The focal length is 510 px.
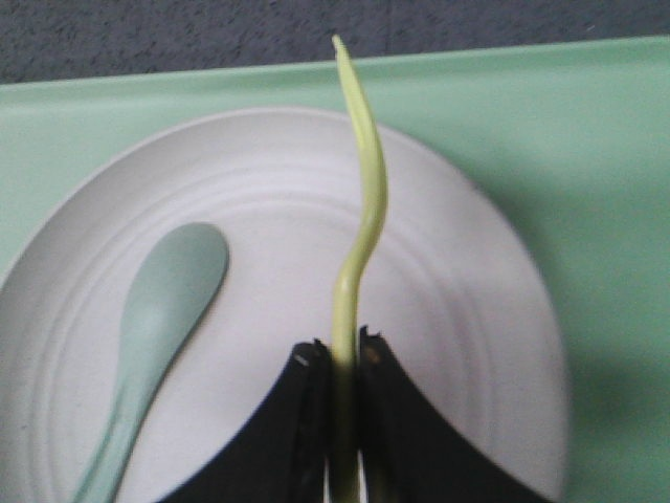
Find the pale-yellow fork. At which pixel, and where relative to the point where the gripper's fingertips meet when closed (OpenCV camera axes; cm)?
(361, 225), offset (0.4, -3.5, 0.5)

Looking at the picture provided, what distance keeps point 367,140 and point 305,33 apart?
0.504 feet

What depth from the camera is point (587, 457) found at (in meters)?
0.190

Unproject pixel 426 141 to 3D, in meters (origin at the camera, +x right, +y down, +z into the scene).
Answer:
(0.042, -0.043, 0.228)

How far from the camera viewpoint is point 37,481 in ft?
0.672

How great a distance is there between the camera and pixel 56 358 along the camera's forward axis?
217mm

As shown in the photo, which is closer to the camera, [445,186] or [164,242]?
[445,186]

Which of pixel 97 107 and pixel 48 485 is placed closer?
pixel 48 485

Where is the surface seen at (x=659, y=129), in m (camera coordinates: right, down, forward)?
(0.135, -0.045, 0.215)

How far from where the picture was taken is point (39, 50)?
0.278m

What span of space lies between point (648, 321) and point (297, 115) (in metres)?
0.157

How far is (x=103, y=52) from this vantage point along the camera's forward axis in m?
0.271

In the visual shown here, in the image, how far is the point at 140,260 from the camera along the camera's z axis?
0.223 m

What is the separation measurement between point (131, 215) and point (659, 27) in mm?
244

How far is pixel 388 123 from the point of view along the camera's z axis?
9.16 inches

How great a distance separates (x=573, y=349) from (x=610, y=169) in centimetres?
7.6

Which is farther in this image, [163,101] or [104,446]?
[163,101]

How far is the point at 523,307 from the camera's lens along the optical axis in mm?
186
